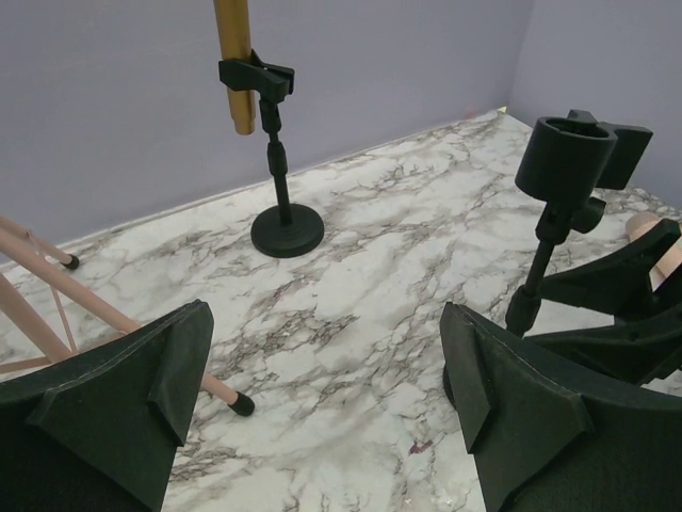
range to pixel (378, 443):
0.42 metres
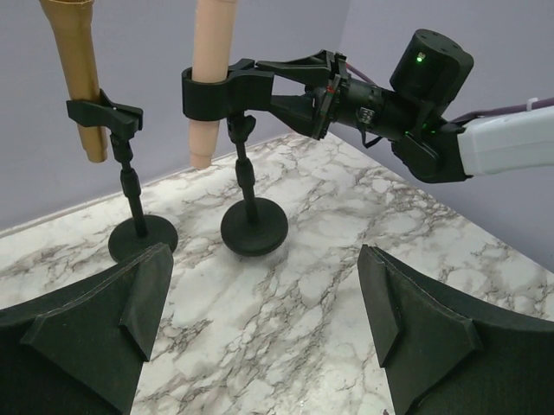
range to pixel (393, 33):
0.73 metres
